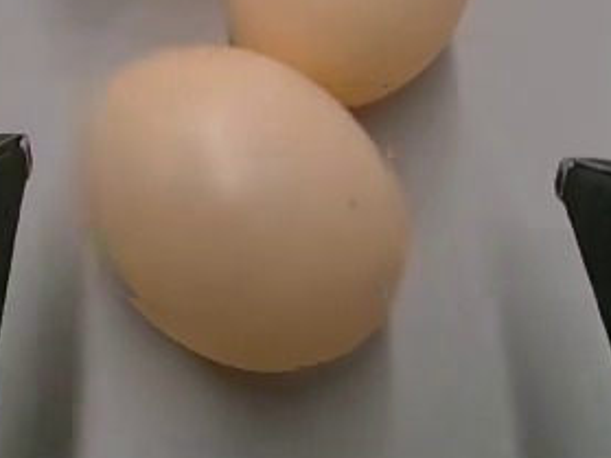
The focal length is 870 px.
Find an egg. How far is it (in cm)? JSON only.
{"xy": [250, 215], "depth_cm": 9.9}
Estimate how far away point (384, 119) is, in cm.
14.0
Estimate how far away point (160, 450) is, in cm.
11.1
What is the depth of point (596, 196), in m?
0.095
